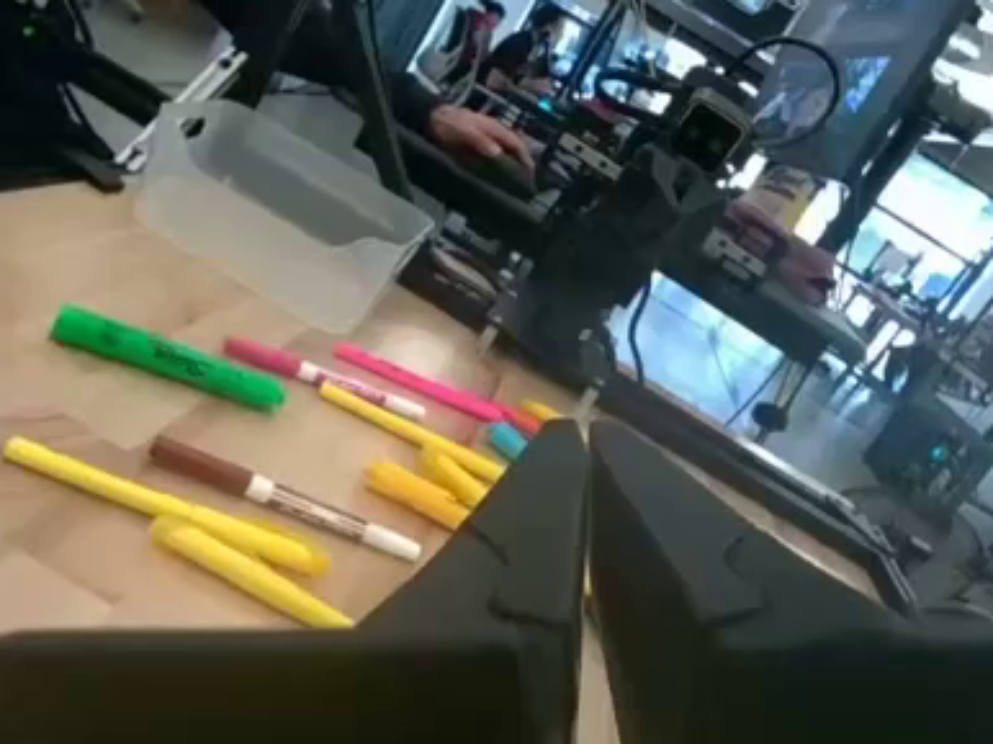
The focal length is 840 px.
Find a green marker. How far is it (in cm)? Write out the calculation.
Location: (86, 330)
Edge pixels: (54, 319), (284, 396)
Span in pixels = √((284 − 54)² + (396 − 319)²) = 243 px
Actual span ≈ 11.9 cm
Distance from the camera = focal length × actual span / span in pixels = 840 × 11.9 / 243 = 41.1 cm
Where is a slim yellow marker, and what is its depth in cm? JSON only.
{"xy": [366, 410], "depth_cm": 51.5}
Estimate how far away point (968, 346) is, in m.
4.600
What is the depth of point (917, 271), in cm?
473.8
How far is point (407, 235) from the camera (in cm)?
71.7
